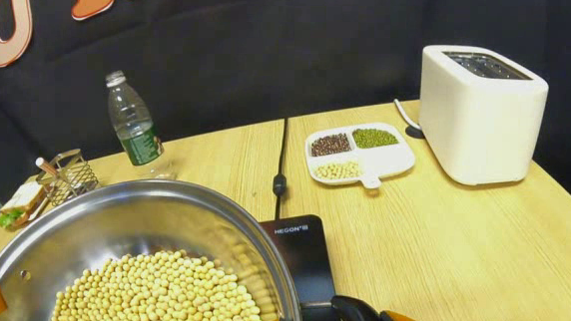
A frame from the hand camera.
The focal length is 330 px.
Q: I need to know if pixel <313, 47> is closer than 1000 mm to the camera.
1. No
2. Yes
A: 2
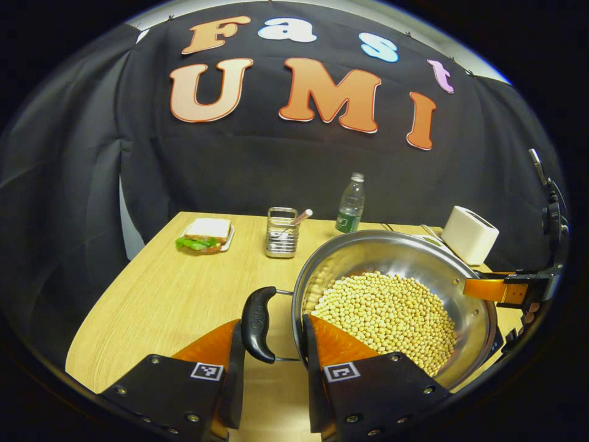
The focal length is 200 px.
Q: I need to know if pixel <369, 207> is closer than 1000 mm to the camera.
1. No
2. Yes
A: 2
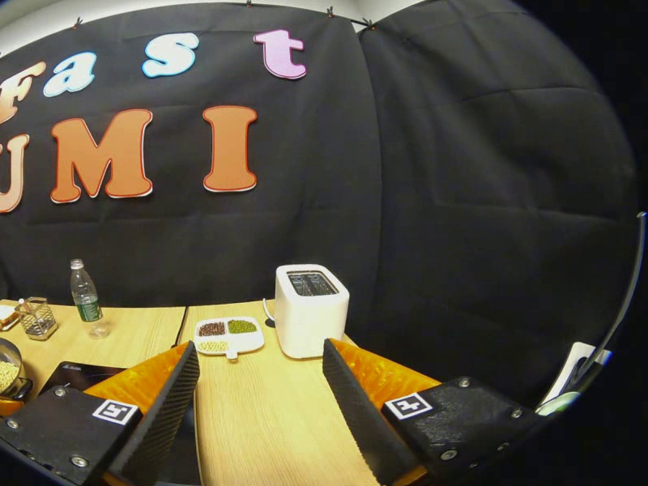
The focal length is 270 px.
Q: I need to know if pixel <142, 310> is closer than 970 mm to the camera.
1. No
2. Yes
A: 2
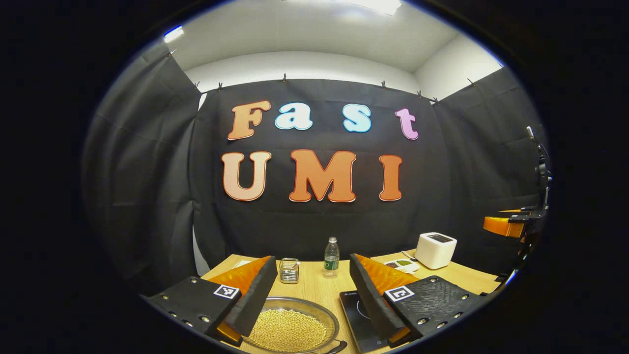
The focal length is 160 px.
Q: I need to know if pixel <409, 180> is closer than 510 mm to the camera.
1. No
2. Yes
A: 1
